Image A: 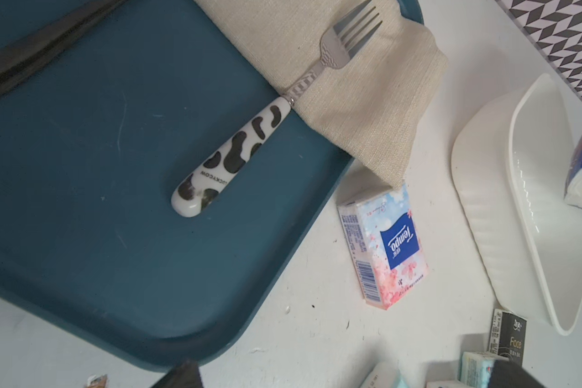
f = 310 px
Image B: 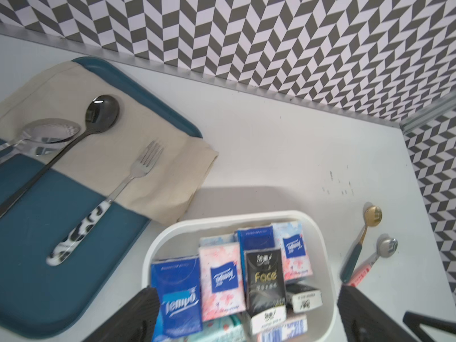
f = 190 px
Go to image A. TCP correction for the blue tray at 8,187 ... 5 inches to the left, then 1 inch up.
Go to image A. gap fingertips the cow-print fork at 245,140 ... 4 inches.
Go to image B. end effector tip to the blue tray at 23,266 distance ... 11 inches.
